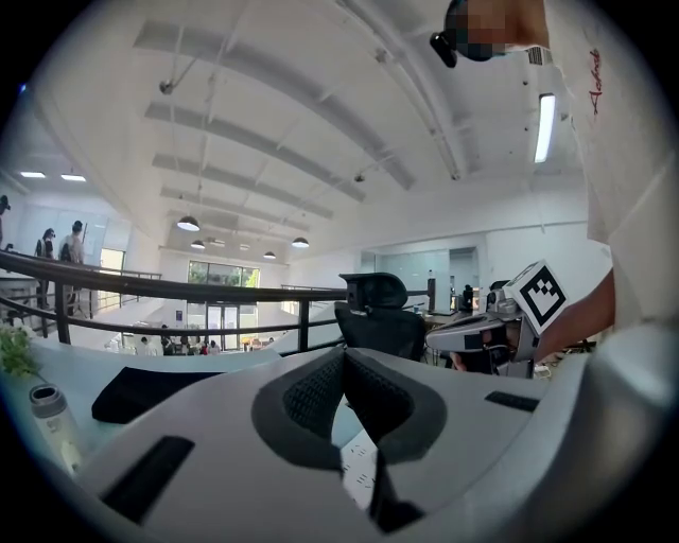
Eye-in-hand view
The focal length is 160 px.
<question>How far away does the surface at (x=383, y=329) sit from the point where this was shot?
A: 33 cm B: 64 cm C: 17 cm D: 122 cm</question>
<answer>B</answer>
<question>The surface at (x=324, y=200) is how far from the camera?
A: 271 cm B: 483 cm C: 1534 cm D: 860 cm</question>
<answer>B</answer>
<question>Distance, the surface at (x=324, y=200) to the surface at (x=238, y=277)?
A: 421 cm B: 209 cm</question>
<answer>A</answer>
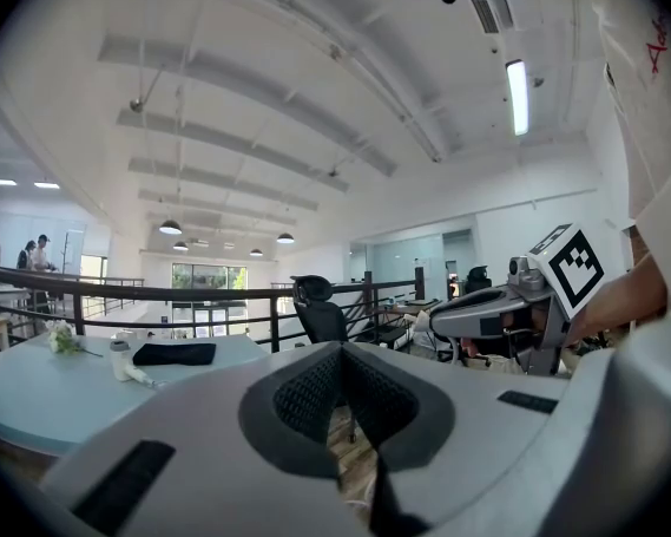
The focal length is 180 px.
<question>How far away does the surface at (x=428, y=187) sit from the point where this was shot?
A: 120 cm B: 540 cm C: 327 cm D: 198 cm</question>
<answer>C</answer>
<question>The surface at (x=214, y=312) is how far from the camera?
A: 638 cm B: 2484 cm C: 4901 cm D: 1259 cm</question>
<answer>A</answer>
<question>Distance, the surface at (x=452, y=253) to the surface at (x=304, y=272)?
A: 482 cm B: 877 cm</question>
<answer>A</answer>
